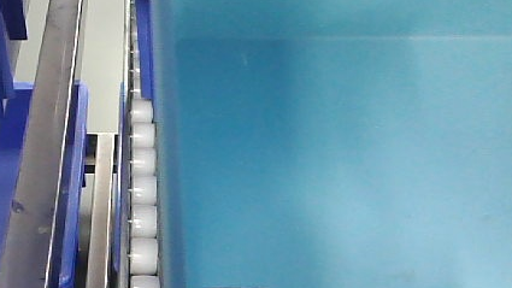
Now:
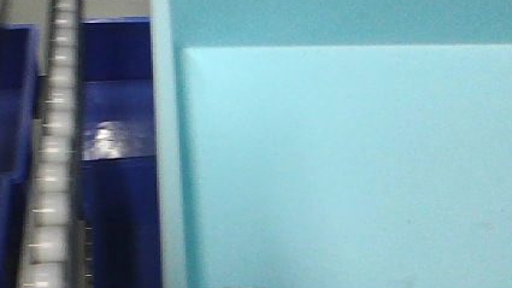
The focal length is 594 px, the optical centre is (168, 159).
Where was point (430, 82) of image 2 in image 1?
[442, 120]
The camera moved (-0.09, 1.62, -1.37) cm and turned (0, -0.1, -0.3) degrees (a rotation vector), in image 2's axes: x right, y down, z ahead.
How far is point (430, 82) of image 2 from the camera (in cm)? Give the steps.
Match in image 1: (442, 120)
Lens distortion: small
With the camera's turn undone = (442, 120) rotated by (0, 0.1, 0.3) degrees = (443, 121)
Disparity in y = 121 - 82 = 39 px
Pixels from centre = 121 - 159 = -38 px
Depth = (focal length * move down - pixels from centre * move ahead) / disparity = (594 * 1.62 - (-38) * (-1.37)) / 39 = (962.28 - 52.06) / 39 = 910.22 / 39 = 23.3 cm
